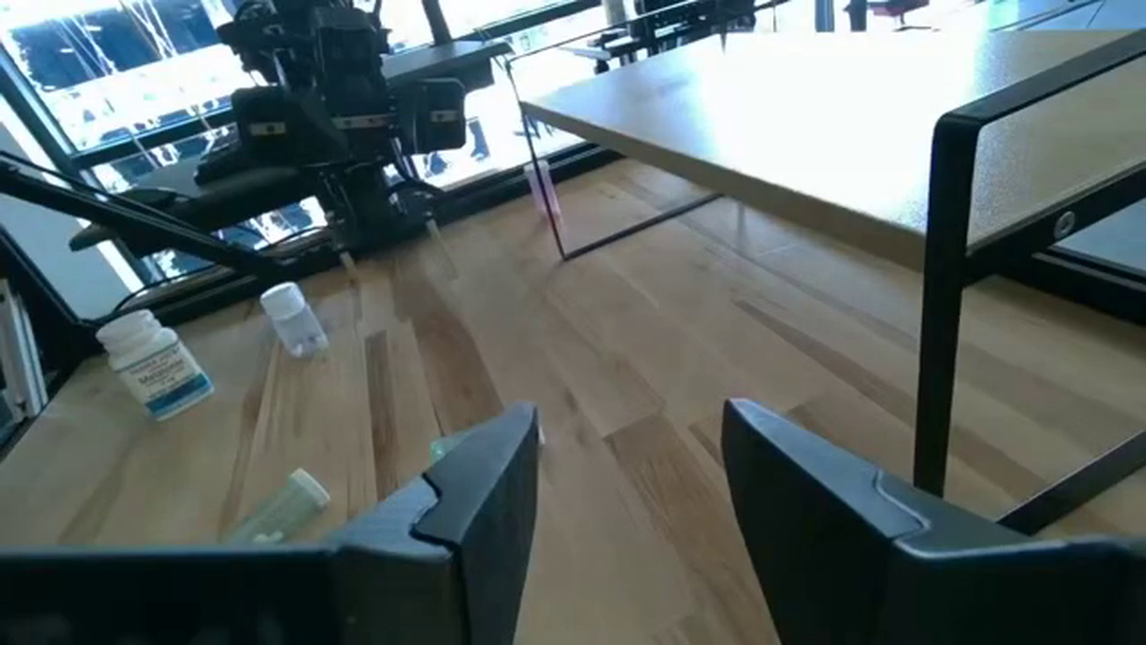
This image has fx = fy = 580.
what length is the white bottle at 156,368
3.4 inches.
